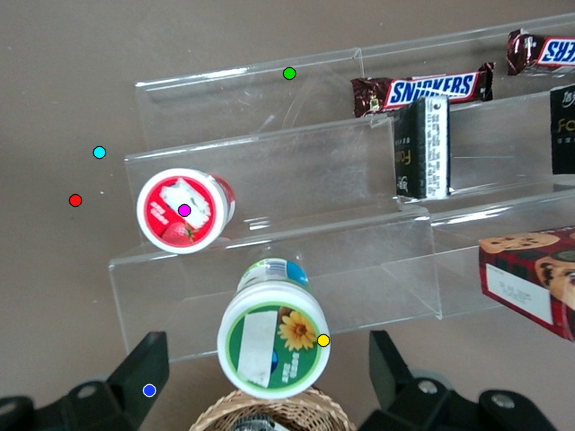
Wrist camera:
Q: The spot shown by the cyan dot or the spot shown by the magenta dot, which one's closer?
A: Should be the spot shown by the magenta dot.
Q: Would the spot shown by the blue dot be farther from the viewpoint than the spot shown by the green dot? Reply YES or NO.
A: NO
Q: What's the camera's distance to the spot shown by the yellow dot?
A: That's 0.161 m.
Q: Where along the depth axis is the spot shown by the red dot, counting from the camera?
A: It's 0.380 m away.
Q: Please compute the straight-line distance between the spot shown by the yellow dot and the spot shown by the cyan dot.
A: That's roughly 0.337 m.
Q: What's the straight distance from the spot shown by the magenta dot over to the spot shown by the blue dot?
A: Around 0.116 m.
